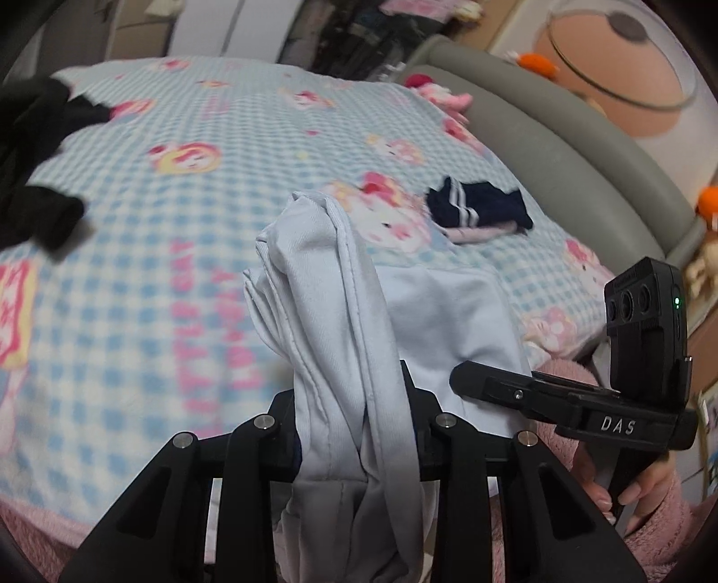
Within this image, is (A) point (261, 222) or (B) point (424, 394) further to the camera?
(A) point (261, 222)

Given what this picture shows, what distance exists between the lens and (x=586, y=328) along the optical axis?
0.358 m

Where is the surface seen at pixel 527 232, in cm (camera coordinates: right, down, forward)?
(35.8, -13.3, 47.0)

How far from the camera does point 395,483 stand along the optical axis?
0.218 ft

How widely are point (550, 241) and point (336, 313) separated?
602mm

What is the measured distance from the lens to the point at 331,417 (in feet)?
0.273

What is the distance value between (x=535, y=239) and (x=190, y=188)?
0.590 m

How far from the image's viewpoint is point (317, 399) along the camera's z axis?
8.7 cm

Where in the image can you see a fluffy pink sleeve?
(660, 534)

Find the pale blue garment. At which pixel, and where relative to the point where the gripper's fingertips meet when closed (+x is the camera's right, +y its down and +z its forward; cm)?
(341, 323), offset (-0.3, -2.6, -3.9)

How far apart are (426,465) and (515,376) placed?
3.63 inches

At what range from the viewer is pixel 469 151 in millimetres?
682

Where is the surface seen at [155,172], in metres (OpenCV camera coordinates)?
(-0.251, -0.160, 0.258)

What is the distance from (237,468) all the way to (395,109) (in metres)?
1.000

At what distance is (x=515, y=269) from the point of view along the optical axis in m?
0.392

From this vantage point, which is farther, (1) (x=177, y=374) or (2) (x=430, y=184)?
(2) (x=430, y=184)

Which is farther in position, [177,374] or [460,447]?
[177,374]

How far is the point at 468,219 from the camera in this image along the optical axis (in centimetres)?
41.0

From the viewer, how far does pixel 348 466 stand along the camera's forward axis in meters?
0.079
